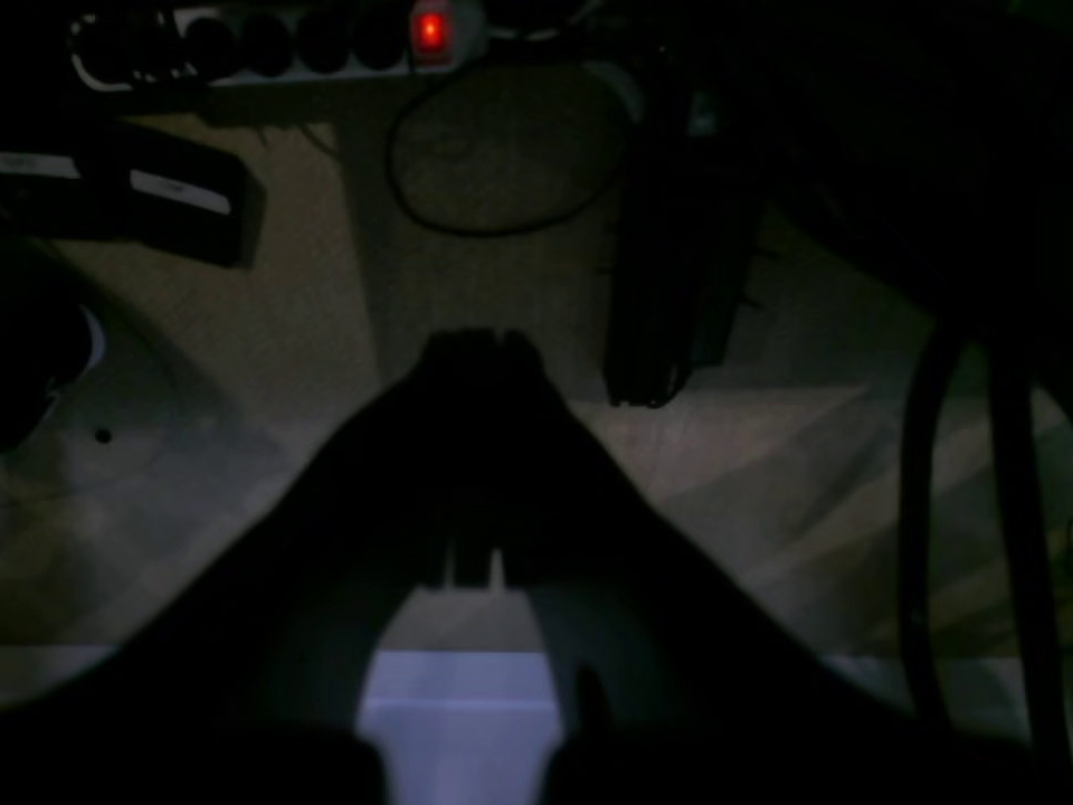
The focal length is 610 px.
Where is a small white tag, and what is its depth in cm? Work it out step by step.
Position in the image: (146, 182)
Endpoints: (131, 178), (230, 205)
Size in the image = √((230 − 131)² + (205 − 178)²) = 103 px
Physical size ≈ 9.8 cm
Distance = focal length × physical size / size in the image = 610 × 9.8 / 103 = 58.0 cm
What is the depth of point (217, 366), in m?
0.786
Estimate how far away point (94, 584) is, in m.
1.114
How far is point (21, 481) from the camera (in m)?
0.953
